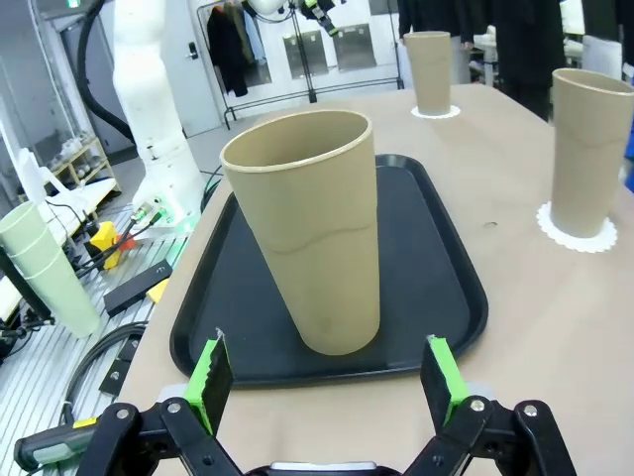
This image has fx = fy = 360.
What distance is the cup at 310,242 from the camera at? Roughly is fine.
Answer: ~19 centimetres
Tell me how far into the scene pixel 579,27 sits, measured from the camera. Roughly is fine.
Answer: ~188 centimetres
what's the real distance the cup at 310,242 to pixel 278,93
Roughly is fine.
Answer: ~400 centimetres
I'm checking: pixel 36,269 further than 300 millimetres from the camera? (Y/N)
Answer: Y
